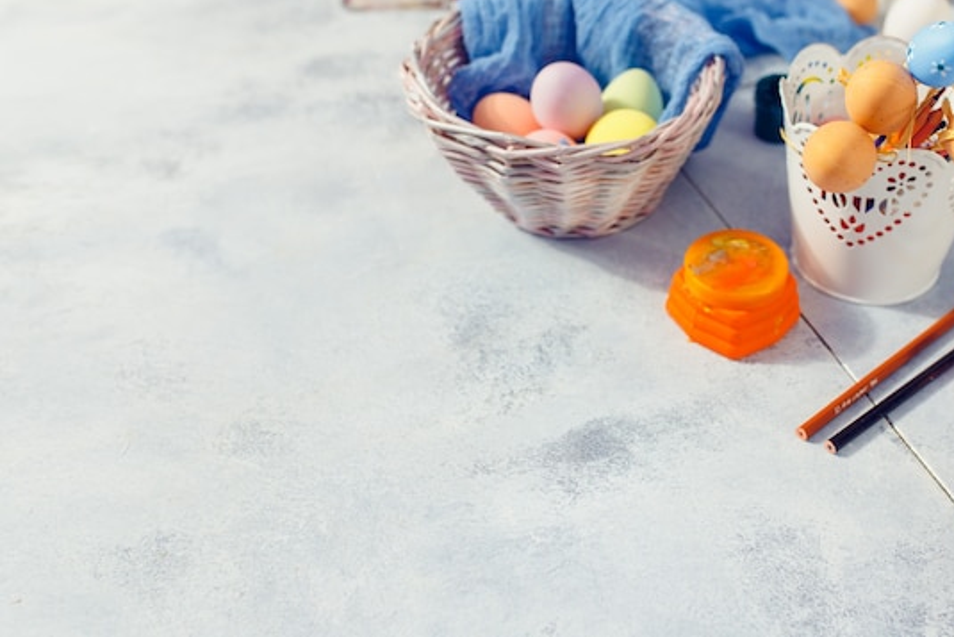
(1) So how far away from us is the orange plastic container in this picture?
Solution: 871 mm.
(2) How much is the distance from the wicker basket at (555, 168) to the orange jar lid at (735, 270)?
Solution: 125 mm.
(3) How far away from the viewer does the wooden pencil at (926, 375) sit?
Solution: 864 mm.
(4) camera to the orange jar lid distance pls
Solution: 891 mm.
